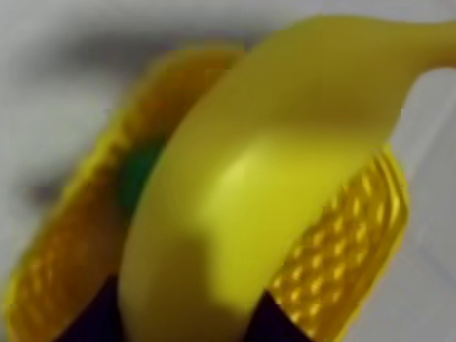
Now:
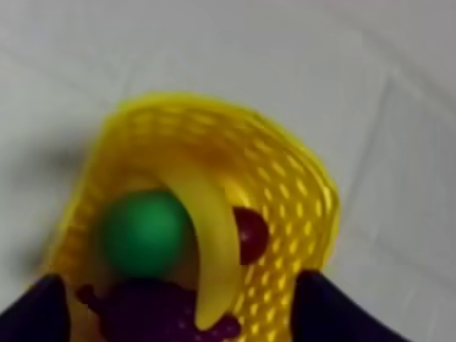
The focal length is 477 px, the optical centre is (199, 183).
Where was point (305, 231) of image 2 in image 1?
[359, 236]
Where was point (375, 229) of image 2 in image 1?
[424, 238]
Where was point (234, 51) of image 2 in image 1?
[314, 3]
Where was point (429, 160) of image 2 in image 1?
out of view
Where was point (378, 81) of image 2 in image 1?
out of view
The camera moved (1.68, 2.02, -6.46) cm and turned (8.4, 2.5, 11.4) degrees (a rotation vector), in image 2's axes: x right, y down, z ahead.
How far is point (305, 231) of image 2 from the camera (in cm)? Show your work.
Same point in image 1: (359, 236)
Lens distortion: too large to triangulate
Estimated depth ≈ 34.1 cm
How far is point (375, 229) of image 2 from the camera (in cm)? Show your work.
Same point in image 1: (424, 238)
Lens distortion: too large to triangulate
Estimated depth ≈ 44.2 cm
